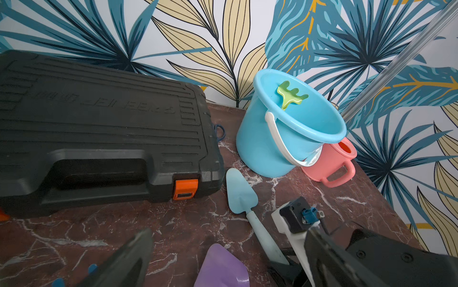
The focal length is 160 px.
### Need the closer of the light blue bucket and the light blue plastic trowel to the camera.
light blue bucket

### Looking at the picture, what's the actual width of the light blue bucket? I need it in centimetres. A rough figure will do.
18

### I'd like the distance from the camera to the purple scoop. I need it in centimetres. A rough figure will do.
25

